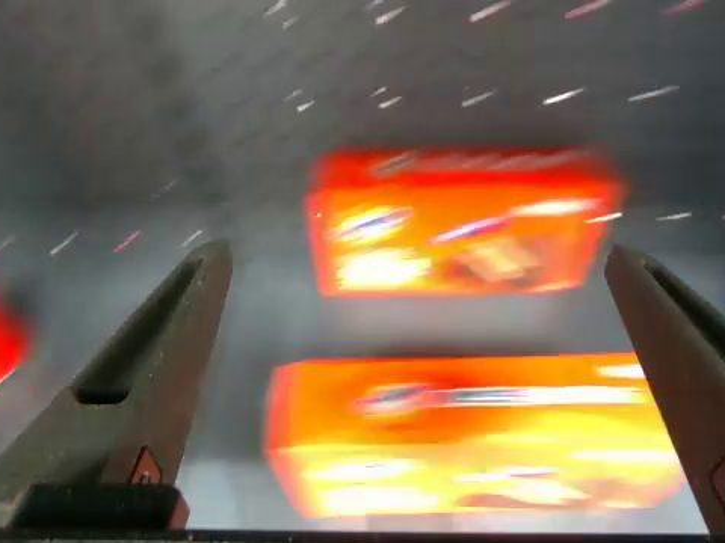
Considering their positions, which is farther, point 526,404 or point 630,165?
point 630,165

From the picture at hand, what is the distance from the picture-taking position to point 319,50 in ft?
0.948

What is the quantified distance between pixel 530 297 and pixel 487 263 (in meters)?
0.057

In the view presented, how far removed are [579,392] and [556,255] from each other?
6.21 inches

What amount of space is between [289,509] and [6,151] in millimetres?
302

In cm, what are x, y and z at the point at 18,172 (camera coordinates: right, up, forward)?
(-24.1, 7.0, 36.0)

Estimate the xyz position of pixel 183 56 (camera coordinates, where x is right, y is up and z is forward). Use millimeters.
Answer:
(-104, 126, 295)

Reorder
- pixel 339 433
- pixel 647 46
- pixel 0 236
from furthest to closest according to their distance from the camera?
pixel 0 236 > pixel 647 46 > pixel 339 433

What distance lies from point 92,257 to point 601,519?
0.418 m

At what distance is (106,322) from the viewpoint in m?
0.399

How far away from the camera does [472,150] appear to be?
337 millimetres

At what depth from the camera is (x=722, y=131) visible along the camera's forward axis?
323 millimetres

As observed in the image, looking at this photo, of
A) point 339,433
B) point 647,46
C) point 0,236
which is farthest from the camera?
point 0,236

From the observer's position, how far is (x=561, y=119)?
0.318m

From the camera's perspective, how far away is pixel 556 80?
29.9 centimetres

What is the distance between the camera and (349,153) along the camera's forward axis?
0.340 meters

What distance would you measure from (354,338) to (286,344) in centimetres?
5.0

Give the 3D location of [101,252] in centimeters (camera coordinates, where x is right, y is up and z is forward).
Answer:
(-21.3, 1.5, 41.7)

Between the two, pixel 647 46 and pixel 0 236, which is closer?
pixel 647 46

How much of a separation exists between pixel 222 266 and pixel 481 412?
0.471 ft

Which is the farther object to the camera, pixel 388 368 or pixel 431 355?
pixel 431 355

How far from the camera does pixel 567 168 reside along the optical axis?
13.28 inches

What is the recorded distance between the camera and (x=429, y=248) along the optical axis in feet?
1.159
